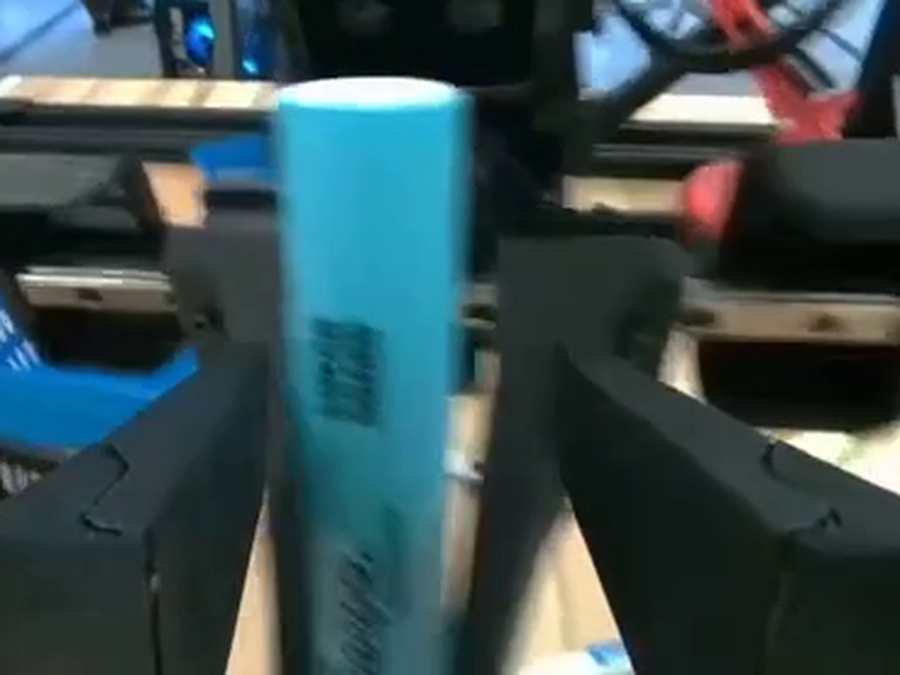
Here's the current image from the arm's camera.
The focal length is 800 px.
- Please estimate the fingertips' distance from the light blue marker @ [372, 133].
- about 0.046 metres
